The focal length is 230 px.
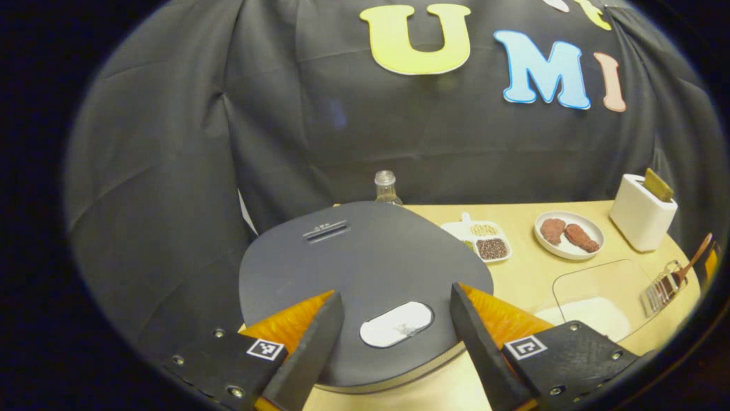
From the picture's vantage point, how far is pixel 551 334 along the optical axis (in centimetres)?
5.7

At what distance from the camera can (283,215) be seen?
0.89 meters

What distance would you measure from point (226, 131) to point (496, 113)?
0.95 metres

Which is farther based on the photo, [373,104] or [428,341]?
[373,104]

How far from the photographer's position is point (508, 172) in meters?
0.65

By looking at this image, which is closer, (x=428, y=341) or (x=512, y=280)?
(x=428, y=341)

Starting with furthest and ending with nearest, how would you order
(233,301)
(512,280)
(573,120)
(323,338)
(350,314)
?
(233,301) > (573,120) > (512,280) > (350,314) > (323,338)

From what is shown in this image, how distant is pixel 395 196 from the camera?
495 mm

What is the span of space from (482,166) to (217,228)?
95.3cm

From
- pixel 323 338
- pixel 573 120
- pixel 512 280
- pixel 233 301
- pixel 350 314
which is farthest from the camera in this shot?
pixel 233 301

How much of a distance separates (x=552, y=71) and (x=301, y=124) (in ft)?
2.96

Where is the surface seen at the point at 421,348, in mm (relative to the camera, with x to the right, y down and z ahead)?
(33, 110, 117)

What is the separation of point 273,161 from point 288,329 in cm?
77.4

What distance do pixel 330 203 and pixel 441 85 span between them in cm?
60.4

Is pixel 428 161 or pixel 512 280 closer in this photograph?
pixel 512 280

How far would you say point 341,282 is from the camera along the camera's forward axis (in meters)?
0.18

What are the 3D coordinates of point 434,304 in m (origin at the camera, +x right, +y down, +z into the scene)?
(0.049, 0.086, 0.147)

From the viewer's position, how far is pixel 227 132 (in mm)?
695

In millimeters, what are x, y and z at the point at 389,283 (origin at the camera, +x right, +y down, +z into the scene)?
(18, 73, 175)

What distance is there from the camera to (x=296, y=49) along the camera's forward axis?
22.18 inches

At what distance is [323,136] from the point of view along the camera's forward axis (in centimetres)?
70.5

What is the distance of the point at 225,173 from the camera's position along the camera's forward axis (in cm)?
70.8
